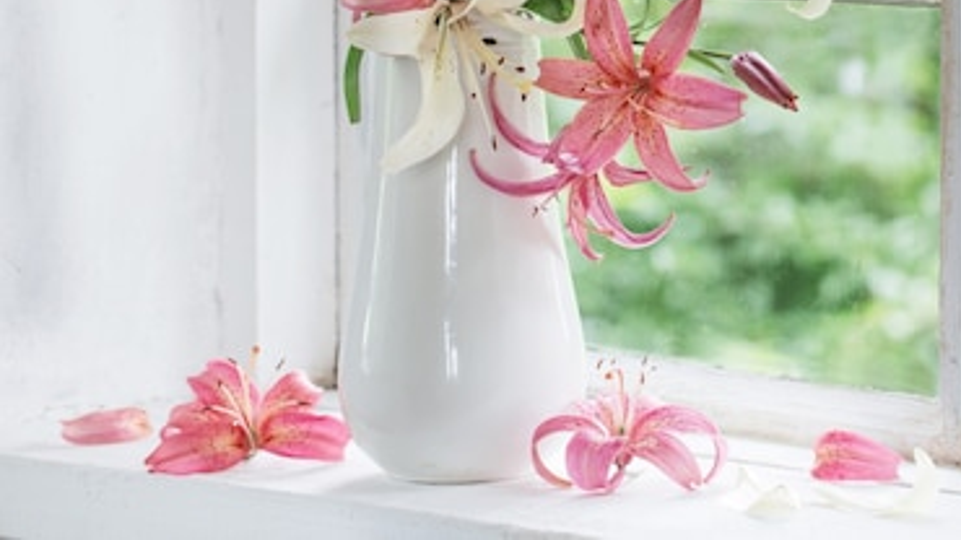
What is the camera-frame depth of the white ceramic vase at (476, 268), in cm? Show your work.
Opposite edges: (415, 63), (382, 468)
True size across the line of sight: about 22.1 cm
Apparent size = sqrt((415 - 382)^2 + (468 - 63)^2) = 406 px
Focal length: about 4310 px
Depth = focal length * true size / apparent size = 4310 * 22.1 / 406 = 234.6 cm
